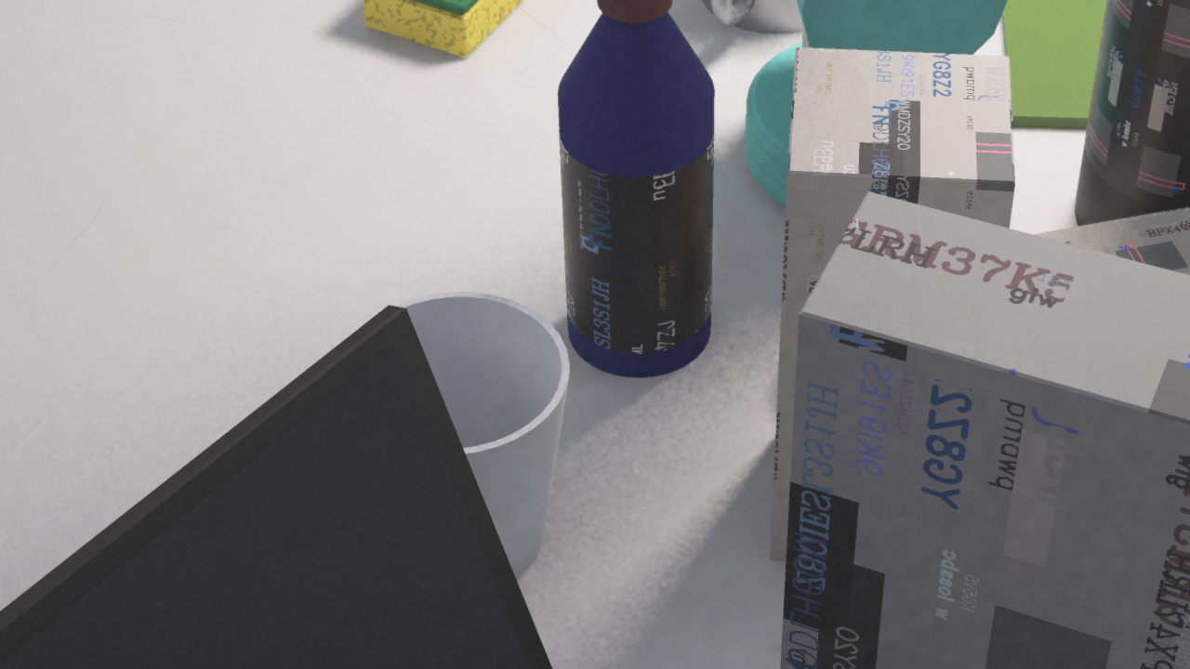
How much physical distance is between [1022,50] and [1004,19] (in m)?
0.03

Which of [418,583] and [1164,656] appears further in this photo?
[418,583]

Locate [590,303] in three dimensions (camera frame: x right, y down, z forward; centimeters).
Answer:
(-0.2, -1.3, 97.2)

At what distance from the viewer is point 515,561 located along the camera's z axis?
0.90 m

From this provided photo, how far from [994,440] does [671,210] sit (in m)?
0.35

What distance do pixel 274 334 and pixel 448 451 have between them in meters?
0.30

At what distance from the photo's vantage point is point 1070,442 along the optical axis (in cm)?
58.3

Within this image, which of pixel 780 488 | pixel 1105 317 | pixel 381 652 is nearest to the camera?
pixel 1105 317

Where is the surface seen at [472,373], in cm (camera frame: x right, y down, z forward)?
(-4.9, 1.6, 91.4)

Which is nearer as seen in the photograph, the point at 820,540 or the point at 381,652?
the point at 820,540

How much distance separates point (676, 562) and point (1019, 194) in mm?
282

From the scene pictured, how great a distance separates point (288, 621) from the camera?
69.6 centimetres

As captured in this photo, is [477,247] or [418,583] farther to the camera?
[477,247]

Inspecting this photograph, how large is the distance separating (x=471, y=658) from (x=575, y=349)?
0.27 meters

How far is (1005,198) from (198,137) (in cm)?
48.9

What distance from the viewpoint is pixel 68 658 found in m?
0.64

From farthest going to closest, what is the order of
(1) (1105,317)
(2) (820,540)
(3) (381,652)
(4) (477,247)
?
(4) (477,247), (3) (381,652), (2) (820,540), (1) (1105,317)

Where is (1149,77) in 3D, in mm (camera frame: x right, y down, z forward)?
(237, -110, 967)

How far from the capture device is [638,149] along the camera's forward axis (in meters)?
0.90

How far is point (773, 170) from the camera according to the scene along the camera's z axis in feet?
3.48

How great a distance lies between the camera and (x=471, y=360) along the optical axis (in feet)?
2.99

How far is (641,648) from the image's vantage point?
883mm

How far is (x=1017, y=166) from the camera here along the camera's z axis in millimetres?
1091
